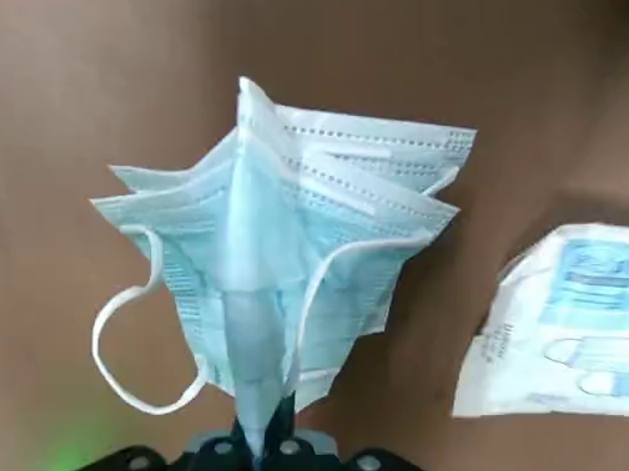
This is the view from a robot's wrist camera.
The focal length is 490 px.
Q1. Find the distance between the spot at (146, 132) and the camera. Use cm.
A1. 20.4 cm.

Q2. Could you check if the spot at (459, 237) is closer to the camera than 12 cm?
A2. No.

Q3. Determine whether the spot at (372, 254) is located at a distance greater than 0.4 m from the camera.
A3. No.

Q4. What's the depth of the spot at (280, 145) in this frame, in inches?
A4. 7.2 in.

